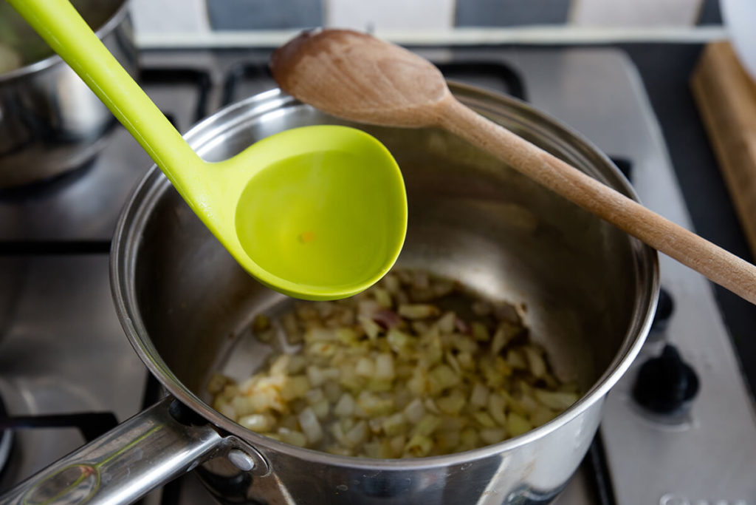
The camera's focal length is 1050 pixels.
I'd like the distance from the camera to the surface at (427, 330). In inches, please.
21.2 inches
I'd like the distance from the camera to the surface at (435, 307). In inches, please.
21.7 inches
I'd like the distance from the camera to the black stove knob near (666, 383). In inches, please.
18.3 inches
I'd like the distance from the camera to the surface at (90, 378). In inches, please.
19.0 inches
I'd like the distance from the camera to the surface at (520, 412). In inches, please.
19.7 inches
